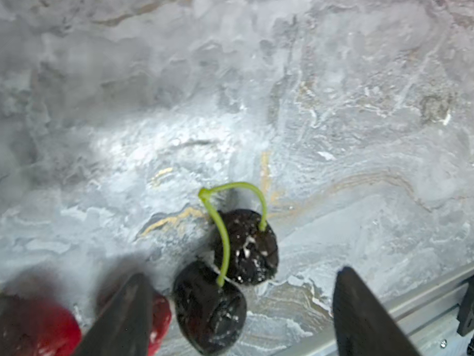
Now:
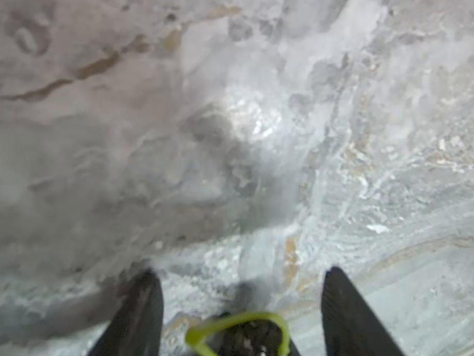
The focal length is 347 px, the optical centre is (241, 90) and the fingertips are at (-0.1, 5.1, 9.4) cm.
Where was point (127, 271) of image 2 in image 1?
[154, 160]
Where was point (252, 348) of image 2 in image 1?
[241, 223]
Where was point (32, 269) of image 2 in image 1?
[96, 147]
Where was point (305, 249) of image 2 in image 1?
[274, 164]
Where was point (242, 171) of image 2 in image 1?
[231, 93]
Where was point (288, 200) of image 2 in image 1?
[261, 120]
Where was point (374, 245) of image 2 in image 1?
[325, 170]
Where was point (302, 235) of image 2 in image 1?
[272, 151]
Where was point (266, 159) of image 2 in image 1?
[246, 85]
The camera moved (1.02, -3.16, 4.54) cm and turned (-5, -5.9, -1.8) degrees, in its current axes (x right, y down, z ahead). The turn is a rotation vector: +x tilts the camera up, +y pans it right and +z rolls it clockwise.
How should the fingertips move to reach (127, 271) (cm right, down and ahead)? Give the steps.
Same point in image 1: (154, 160)
Lens distortion: small
Without the rotation = (154, 160) rotated by (5, 5.9, 1.8) degrees = (190, 126)
Disparity in y = 126 - 271 = -145 px
Pixels from centre = 126 - 90 = 36 px
Depth = (focal length × move down - pixels from centre × move ahead) / disparity = (347 × (-3.16) - 36 × 4.54) / (-145) = (-1096.52 - 163.44) / (-145) = -1259.96 / (-145) = 8.7 cm
Right of the camera ≈ -2.8 cm
Down from the camera ≈ 4.2 cm
From the fingertips = (right, down, depth) - fingertips = (-2.8, 4.2, 8.7) - (-0.1, 5.1, 9.4) = (-2.7, -0.9, -0.7) cm
Between the fingers? maybe
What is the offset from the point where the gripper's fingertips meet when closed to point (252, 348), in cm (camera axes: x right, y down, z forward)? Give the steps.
Same point in image 1: (241, 223)
Lens distortion: small
Without the rotation = (241, 223) rotated by (5, 5.9, 1.8) degrees = (273, 190)
Disparity in y = 190 - 348 = -158 px
Pixels from centre = 190 - 90 = 100 px
Depth = (focal length × move down - pixels from centre × move ahead) / disparity = (347 × (-3.16) - 100 × 4.54) / (-158) = (-1096.52 - 454) / (-158) = -1550.52 / (-158) = 9.8 cm
Right of the camera ≈ 0.3 cm
Down from the camera ≈ 6.8 cm
From the fingertips = (right, down, depth) - fingertips = (0.3, 6.8, 9.8) - (-0.1, 5.1, 9.4) = (0.4, 1.7, 0.4) cm
Between the fingers? maybe
